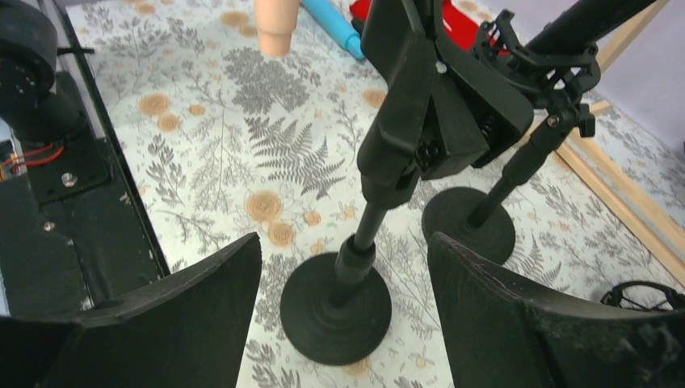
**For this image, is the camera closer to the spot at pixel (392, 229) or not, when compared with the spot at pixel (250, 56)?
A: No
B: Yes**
B

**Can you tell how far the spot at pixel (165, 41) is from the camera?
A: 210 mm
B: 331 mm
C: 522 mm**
C

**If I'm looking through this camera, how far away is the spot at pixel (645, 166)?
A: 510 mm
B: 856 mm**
A

